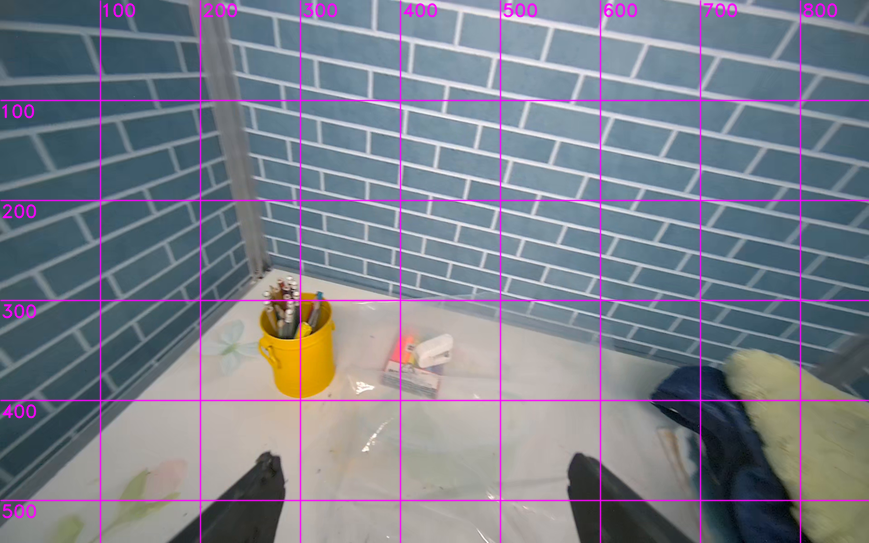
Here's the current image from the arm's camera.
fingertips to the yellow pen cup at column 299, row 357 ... 35 cm
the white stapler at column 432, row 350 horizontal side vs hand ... Right
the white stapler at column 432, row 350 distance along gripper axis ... 37 cm
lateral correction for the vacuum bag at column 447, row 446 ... Right 3 cm
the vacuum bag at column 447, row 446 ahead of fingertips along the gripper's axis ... 22 cm
